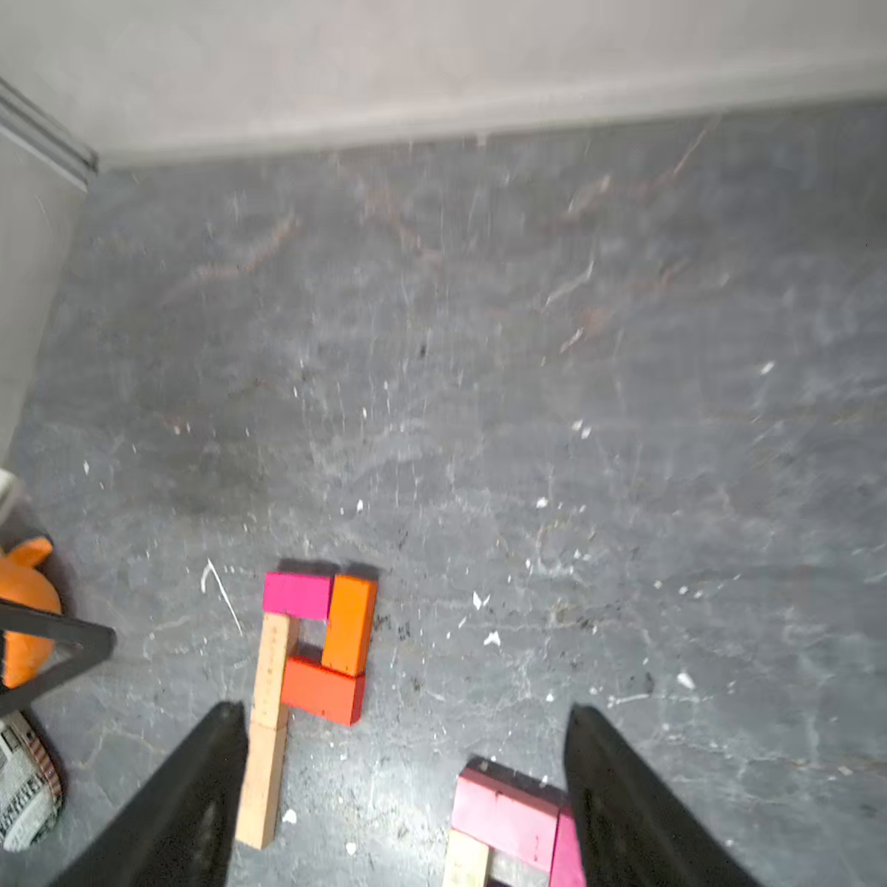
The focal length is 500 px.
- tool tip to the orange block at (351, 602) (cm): 27.4
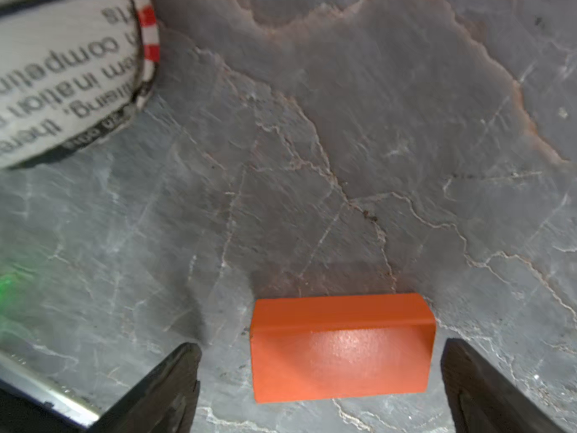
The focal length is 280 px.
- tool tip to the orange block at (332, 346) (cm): 0.9
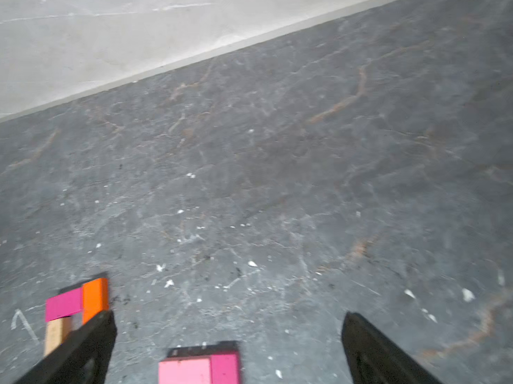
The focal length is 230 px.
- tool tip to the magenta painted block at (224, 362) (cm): 19.3
